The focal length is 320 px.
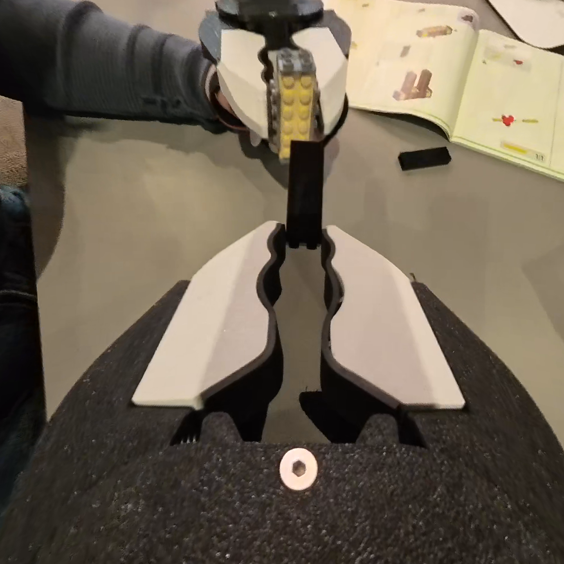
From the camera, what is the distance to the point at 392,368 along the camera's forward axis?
0.070 meters

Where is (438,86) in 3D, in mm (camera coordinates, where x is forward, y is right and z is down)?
(292, 160, -201)

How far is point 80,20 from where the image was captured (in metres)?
0.247

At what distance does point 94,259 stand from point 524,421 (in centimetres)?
29.2

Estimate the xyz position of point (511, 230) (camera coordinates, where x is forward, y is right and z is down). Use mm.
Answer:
(274, 213, -50)

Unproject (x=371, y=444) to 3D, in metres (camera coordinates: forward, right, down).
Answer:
(0.058, 0.016, 0.028)

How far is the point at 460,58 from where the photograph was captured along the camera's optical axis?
30.4 centimetres

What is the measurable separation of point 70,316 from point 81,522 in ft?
0.812

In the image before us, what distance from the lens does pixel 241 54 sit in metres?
0.167

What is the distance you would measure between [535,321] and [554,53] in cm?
32.7

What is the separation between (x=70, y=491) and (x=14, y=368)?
1.000 ft

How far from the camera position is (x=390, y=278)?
9.4 centimetres

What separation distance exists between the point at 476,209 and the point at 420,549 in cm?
30.6

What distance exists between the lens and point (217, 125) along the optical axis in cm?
29.7

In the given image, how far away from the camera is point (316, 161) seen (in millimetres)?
135

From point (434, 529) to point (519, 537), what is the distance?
11 mm

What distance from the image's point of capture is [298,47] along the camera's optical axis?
0.570 ft

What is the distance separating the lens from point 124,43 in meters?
0.246
